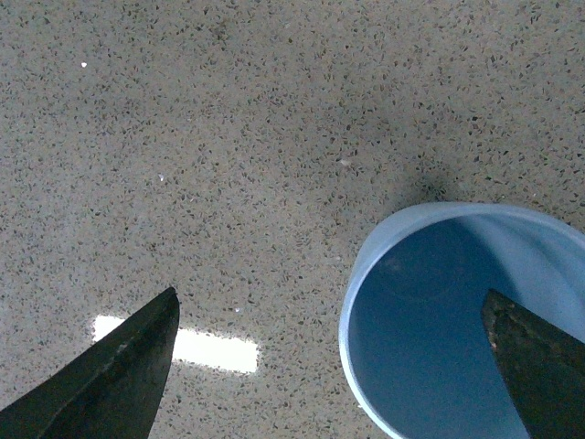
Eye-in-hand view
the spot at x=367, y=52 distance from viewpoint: 8 in
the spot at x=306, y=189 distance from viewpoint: 8 in
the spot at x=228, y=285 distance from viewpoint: 9 in
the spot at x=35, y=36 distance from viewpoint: 9 in
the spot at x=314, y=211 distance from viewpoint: 8 in
